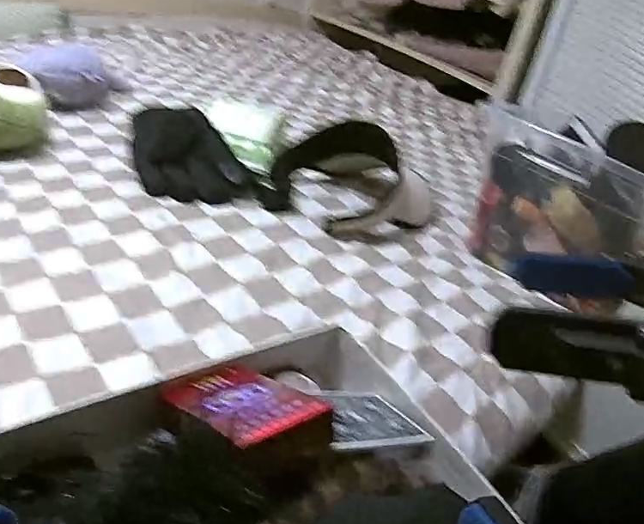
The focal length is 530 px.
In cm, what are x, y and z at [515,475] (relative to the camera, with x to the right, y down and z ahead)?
(19.6, 19.6, 46.0)

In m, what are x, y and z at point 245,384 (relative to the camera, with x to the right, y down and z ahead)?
(-0.041, 0.066, 0.278)

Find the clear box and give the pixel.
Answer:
(555, 191)

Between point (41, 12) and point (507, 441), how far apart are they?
1357 mm

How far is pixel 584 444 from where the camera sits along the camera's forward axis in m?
0.54

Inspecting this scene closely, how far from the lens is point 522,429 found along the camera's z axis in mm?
419

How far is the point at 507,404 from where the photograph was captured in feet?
1.40

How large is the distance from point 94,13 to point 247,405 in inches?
56.26

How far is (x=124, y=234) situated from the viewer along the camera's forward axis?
0.48 m

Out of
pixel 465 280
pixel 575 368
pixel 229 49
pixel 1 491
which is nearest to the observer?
pixel 575 368

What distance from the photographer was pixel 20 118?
0.54 m

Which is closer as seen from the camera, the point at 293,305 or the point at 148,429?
the point at 148,429

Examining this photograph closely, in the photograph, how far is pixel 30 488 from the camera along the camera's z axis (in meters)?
0.21

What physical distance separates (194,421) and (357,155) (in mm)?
534

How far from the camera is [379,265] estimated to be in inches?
22.20

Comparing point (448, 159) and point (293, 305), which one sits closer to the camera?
point (293, 305)

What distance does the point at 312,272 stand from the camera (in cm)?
51.3

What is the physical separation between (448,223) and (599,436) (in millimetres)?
354
